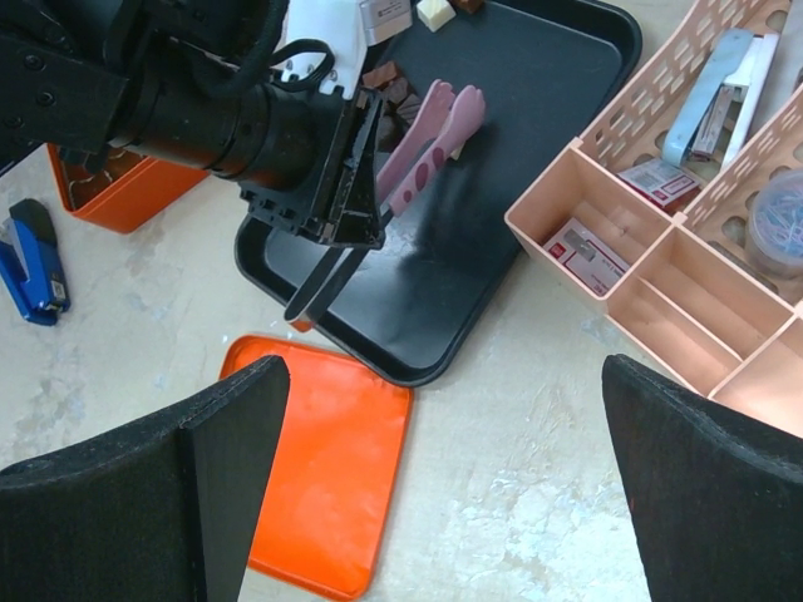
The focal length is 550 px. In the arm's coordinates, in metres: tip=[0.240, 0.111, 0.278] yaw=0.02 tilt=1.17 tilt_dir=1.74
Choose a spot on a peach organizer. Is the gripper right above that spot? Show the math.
Peach organizer: at (796, 366)
Spot straight below the gripper: (570, 416)
Offset right in the picture ≈ 0.145 m
Offset up in the picture ≈ 0.026 m
Picture right, in the arm's axes = (cos(yaw), sin(yaw)) = (cos(0.02), sin(0.02)) = (1.000, 0.020)
Picture up, in the arm's axes = (-sin(yaw), cos(yaw)) = (-0.020, 1.000)
Move = offset right × picture right + offset up × picture up = 0.145 × (1.000, 0.020) + 0.026 × (-0.020, 1.000) = (0.144, 0.029) m
Target = tip + move = (0.240, 0.111) + (0.144, 0.029) = (0.384, 0.140) m
Length of the move = √(0.144² + 0.029²) = 0.147 m
Lined up (within 0.02 m)? 0.147 ≥ 0.02, so no
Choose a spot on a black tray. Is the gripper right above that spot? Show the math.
Black tray: at (547, 53)
Spot straight below the gripper: (570, 416)
Offset right in the picture ≈ 0.000 m
Offset up in the picture ≈ 0.302 m
Picture right, in the arm's axes = (cos(yaw), sin(yaw)) = (cos(0.02), sin(0.02)) = (1.000, 0.020)
Picture up, in the arm's axes = (-sin(yaw), cos(yaw)) = (-0.020, 1.000)
Move = offset right × picture right + offset up × picture up = 0.000 × (1.000, 0.020) + 0.302 × (-0.020, 1.000) = (-0.006, 0.302) m
Target = tip + move = (0.240, 0.111) + (-0.006, 0.302) = (0.234, 0.413) m
Length of the move = √((-0.006)² + 0.302²) = 0.302 m
Lined up (within 0.02 m)? 0.302 ≥ 0.02, so no
